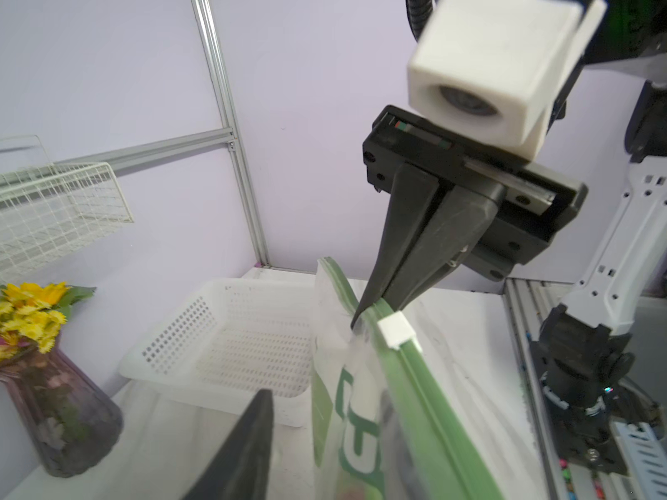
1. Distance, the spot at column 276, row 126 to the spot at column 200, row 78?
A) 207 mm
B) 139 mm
A
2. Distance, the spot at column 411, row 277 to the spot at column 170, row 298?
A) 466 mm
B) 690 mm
B
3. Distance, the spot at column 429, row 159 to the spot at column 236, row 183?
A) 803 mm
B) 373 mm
A
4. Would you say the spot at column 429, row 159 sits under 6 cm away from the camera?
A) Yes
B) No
B
